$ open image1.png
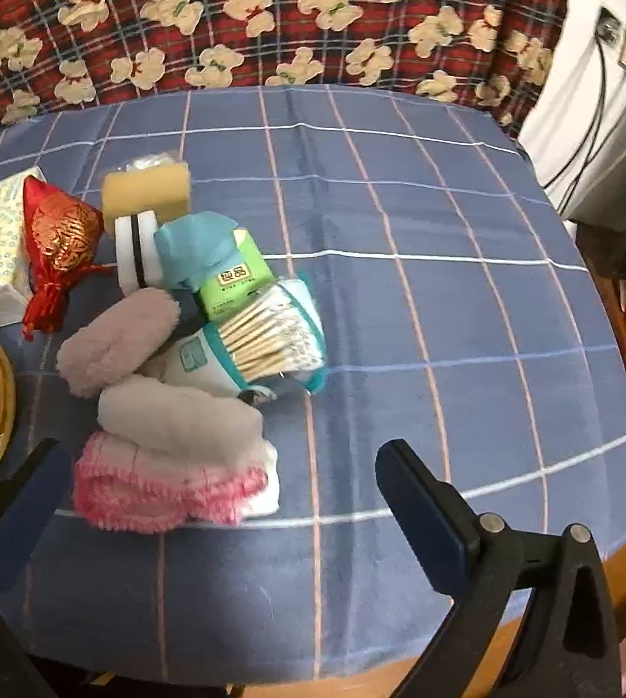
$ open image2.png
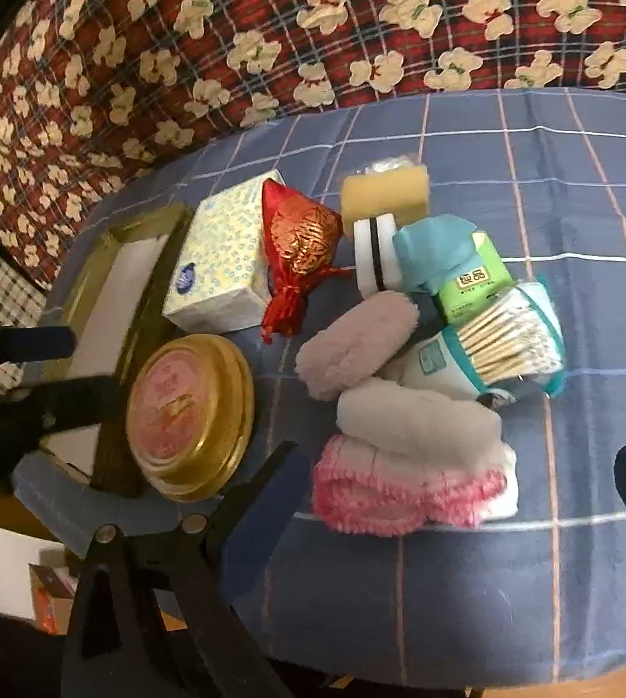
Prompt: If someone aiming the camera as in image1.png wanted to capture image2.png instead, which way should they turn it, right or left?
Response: left

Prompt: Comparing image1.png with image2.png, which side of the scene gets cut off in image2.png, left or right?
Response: right

